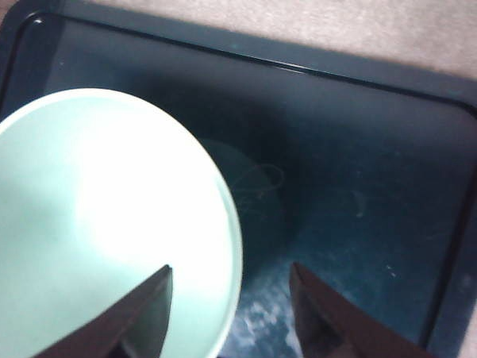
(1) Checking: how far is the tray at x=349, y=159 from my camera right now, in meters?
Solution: 0.159 meters
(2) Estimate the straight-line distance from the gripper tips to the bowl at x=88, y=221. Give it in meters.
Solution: 0.097 meters
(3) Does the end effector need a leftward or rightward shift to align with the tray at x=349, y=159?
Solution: right
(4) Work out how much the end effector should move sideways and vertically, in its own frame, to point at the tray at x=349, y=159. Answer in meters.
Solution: right: 0.052 meters / up: 0.027 meters
